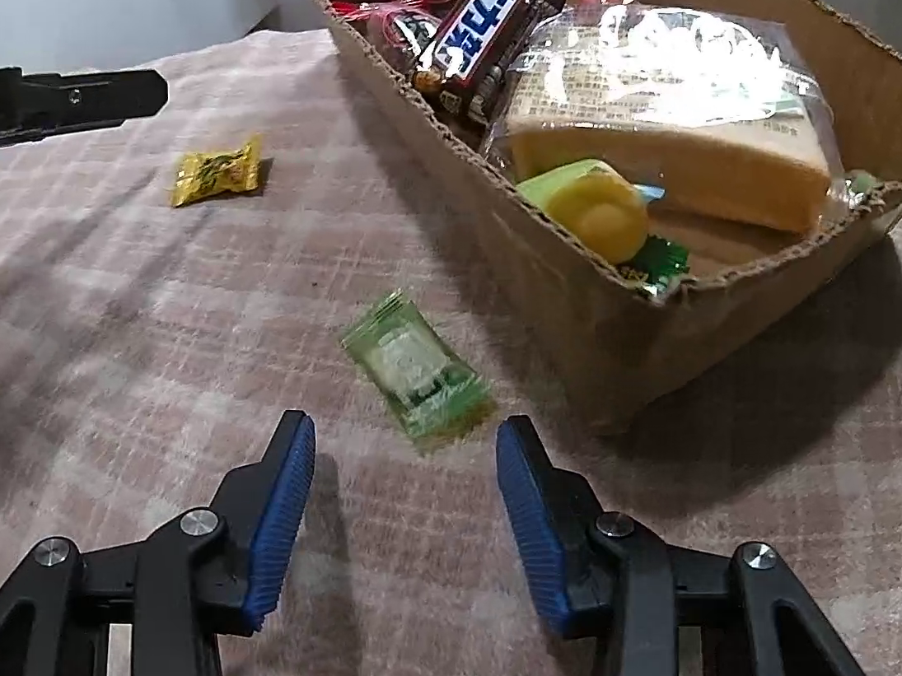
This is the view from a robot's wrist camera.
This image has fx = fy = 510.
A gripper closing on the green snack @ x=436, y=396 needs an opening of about 23 mm.
